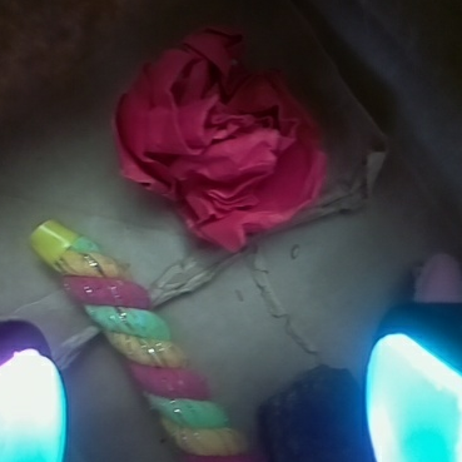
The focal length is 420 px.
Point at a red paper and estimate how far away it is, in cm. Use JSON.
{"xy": [215, 135], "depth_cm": 10.6}
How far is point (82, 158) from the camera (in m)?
0.16
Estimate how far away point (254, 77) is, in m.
0.12
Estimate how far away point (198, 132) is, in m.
0.10
